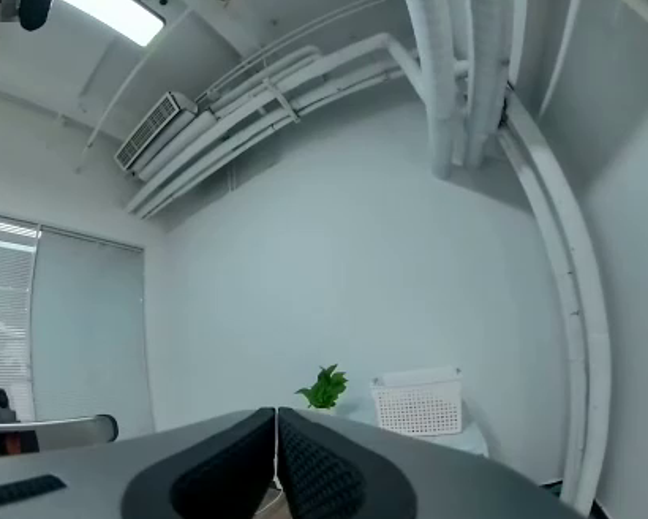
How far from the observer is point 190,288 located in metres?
2.126

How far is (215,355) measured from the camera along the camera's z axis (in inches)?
71.58

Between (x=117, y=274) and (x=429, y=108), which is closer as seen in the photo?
(x=429, y=108)

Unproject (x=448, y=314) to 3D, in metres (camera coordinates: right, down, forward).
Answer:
(0.699, 0.287, 1.270)

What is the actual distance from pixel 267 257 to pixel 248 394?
111.0 centimetres

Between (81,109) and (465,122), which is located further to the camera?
(81,109)

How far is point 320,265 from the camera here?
163.5 cm

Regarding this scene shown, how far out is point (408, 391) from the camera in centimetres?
82.2

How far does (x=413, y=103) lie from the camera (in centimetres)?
162.6

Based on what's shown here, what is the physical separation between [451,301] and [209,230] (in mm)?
2117

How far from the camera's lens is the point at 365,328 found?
142.3 cm

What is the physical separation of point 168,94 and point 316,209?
55.96 inches

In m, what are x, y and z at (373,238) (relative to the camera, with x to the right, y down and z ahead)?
(0.317, -0.137, 1.534)

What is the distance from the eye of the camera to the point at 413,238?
1.442 metres

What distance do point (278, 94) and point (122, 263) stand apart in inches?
85.44

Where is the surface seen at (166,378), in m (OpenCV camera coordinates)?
(-1.624, 1.251, 1.947)

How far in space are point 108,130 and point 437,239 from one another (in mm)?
3172

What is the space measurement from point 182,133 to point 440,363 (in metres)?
2.430

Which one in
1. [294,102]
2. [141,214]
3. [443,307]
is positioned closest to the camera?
[443,307]

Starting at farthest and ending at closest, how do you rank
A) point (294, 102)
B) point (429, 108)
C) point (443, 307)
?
point (294, 102) > point (443, 307) > point (429, 108)

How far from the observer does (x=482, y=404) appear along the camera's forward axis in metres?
1.074

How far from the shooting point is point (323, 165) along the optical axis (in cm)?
180.9
